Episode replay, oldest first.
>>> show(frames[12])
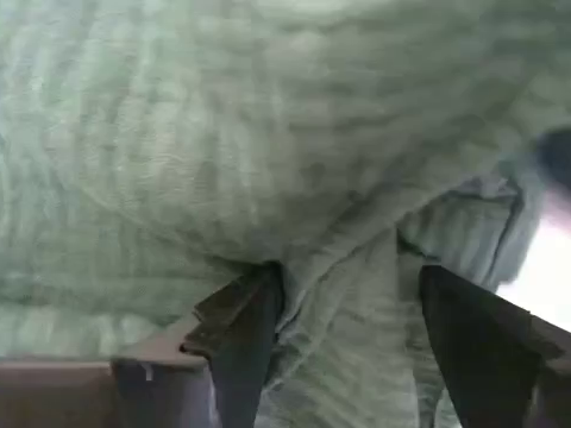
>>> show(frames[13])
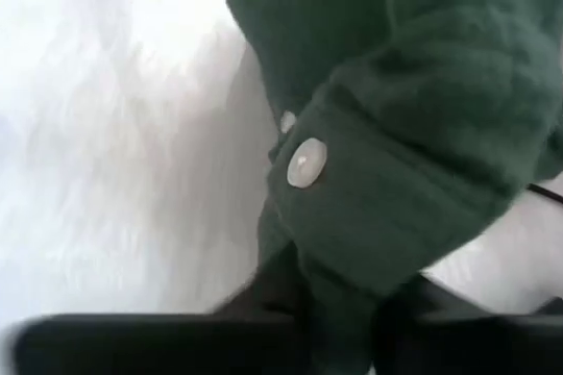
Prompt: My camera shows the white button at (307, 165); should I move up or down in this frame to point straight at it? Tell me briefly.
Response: It has to go up to point at the white button at (307, 165).

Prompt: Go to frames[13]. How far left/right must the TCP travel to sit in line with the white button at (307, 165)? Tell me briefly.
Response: Just about 0.008 m left.

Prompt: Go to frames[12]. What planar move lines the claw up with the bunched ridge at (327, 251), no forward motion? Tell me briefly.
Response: Needs 0.005 m left and 0.009 m up to point at the bunched ridge at (327, 251).

